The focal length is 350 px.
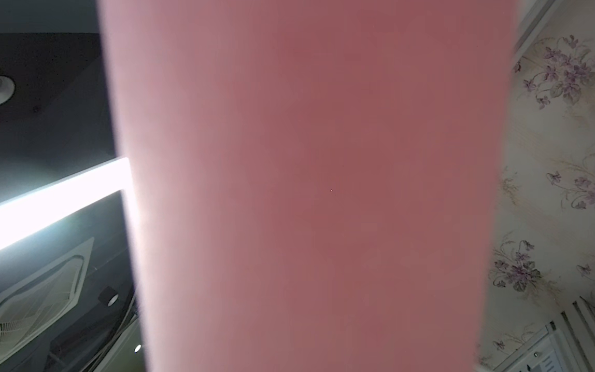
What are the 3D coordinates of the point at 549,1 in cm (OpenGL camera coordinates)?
(40.3, 27.4, -51.7)

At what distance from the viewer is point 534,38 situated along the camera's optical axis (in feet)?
1.785

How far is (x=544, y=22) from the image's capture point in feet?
1.736

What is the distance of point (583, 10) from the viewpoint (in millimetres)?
521

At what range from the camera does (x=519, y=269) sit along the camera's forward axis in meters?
0.698

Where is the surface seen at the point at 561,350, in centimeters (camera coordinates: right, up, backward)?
(49.2, -28.3, -64.8)

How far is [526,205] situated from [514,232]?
0.057 metres

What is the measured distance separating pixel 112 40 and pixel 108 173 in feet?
2.400

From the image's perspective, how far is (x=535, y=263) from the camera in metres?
0.683

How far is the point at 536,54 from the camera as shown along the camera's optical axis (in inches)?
22.19

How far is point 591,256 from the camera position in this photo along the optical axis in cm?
63.9

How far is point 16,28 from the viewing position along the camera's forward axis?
1819mm

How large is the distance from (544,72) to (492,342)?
54.1 cm

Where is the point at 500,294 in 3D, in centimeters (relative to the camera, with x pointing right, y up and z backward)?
(42.9, -21.0, -73.0)

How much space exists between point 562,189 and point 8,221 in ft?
3.031

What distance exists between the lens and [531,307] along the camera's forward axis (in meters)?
0.716
